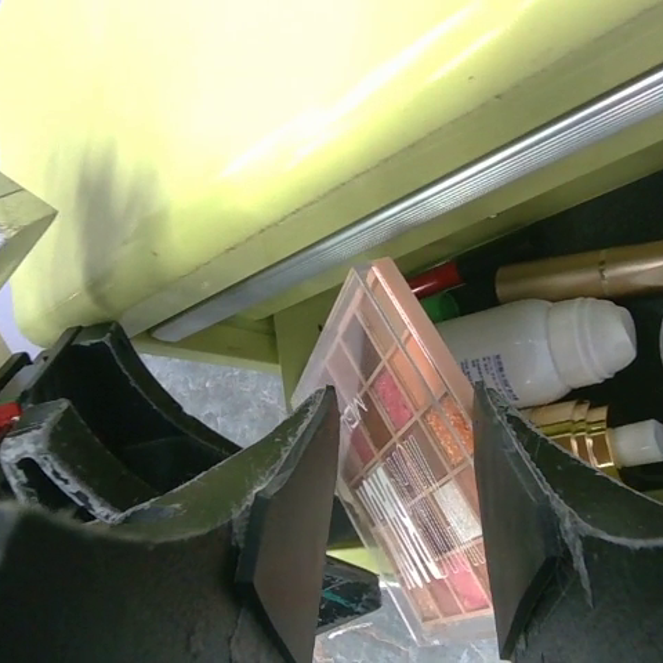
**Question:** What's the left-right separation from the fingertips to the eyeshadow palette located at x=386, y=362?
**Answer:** 0.5 cm left, approximately.

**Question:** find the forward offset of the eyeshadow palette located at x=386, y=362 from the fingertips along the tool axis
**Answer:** 1.6 cm along the approach axis.

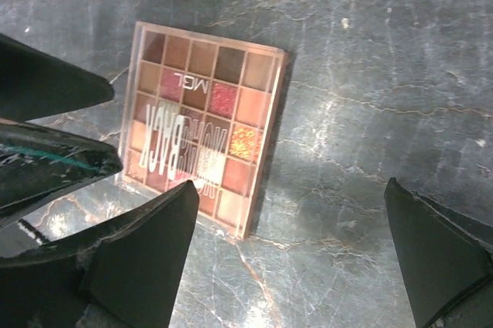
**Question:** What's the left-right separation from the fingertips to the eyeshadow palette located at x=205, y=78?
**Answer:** 4.8 cm left, approximately.

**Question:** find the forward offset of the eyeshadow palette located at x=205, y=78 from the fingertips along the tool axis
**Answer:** 6.9 cm along the approach axis.

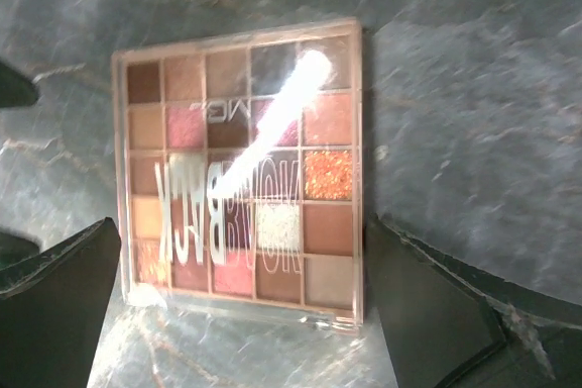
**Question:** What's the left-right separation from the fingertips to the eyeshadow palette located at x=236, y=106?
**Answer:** 0.2 cm left, approximately.

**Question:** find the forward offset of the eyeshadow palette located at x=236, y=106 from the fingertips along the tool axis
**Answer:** 4.8 cm along the approach axis.

